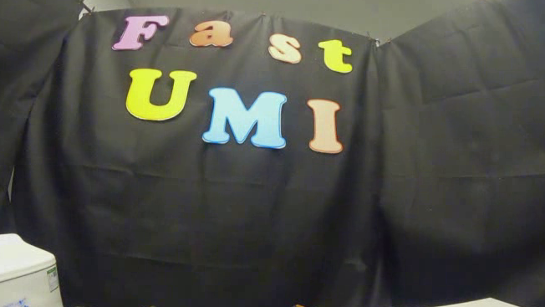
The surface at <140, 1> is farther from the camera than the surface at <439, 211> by 0.96m.
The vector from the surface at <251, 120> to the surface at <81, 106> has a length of 0.81m.
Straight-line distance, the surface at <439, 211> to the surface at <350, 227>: 0.42m.
